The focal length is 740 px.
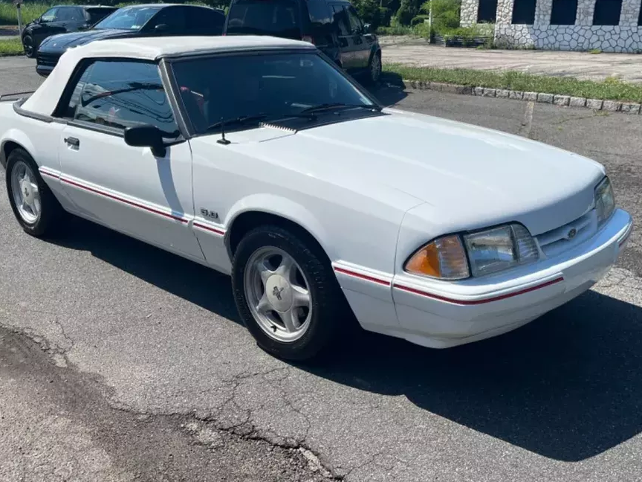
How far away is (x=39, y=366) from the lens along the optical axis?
12.3ft

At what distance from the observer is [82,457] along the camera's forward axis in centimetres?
302

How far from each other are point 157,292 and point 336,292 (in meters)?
1.61

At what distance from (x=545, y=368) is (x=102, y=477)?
2192mm

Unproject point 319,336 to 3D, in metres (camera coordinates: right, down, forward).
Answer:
(-0.01, 0.46, 3.60)

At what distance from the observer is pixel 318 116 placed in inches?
176

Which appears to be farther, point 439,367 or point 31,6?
point 31,6

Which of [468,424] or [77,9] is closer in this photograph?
[468,424]

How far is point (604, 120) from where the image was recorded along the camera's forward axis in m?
10.9

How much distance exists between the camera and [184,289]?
473 centimetres

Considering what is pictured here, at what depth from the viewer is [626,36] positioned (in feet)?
77.8

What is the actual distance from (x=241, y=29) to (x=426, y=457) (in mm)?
10392

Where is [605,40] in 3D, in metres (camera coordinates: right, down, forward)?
(9.03, -6.38, 24.04)

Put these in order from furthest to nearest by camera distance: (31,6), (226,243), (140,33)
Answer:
1. (31,6)
2. (140,33)
3. (226,243)

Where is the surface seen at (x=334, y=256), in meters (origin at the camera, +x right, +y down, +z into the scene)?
(0.06, 0.07, 3.42)

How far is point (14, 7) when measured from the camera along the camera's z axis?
46291mm

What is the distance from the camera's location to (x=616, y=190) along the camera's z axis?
721 cm

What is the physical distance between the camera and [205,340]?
13.3 ft

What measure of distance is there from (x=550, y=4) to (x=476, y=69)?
364 inches

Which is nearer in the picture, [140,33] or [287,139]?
[287,139]

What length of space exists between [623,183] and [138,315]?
5204mm

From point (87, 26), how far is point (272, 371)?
61.9 ft

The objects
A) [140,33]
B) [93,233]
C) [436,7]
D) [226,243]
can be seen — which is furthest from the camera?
[436,7]
